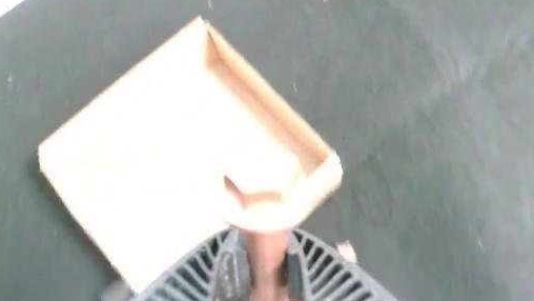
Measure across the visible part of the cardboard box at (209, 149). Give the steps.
Real size ~ 18.3 cm
Edges: (95, 242), (278, 95)
Size in the image = sqrt((278 - 95)**2 + (242 - 95)**2) = 235 px
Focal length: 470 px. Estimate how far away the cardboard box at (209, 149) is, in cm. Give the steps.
Depth = focal length * real size / size in the image = 470 * 18.3 / 235 = 36.6 cm
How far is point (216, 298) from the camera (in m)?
0.104
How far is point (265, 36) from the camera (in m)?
0.428
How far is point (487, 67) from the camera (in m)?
0.396
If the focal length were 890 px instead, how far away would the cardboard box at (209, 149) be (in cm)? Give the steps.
Depth = focal length * real size / size in the image = 890 * 18.3 / 235 = 69.3 cm
